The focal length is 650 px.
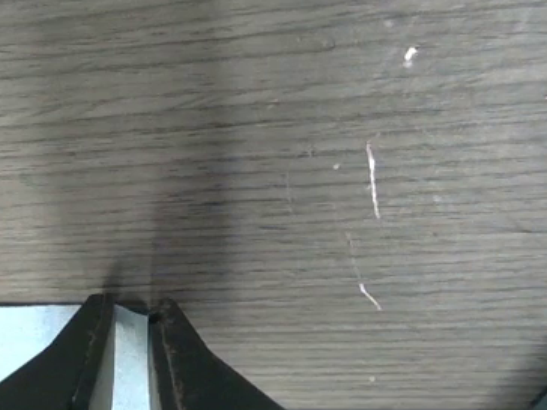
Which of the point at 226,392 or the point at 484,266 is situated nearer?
the point at 226,392

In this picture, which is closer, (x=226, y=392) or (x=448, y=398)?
(x=226, y=392)

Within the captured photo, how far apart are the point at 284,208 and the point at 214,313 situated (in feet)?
0.099

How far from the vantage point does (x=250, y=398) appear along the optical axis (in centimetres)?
8.7

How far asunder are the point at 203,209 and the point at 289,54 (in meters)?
0.036

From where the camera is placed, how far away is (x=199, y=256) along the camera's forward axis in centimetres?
14.1

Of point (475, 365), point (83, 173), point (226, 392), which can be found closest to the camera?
point (226, 392)

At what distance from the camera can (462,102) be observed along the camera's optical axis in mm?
130

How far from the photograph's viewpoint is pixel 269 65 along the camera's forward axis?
126 millimetres

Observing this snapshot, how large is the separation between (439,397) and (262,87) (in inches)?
3.28

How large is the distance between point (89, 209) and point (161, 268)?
0.021 meters

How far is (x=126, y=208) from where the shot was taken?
0.447ft

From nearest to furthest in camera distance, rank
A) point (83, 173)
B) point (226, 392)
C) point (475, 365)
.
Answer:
1. point (226, 392)
2. point (83, 173)
3. point (475, 365)

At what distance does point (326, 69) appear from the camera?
12.7cm

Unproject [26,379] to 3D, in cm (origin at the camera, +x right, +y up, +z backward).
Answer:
(-3.6, -2.5, -8.9)

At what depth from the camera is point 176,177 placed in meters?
0.134

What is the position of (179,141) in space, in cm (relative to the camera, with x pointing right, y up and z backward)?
(-1.9, 1.3, -13.1)

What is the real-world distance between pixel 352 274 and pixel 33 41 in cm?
8.1

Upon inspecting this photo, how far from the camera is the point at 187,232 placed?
5.47 inches

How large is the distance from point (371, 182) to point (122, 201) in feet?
0.167

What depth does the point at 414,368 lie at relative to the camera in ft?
0.506

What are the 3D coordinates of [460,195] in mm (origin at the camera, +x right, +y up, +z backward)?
(36, 2, -138)

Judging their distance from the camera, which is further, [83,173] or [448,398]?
[448,398]
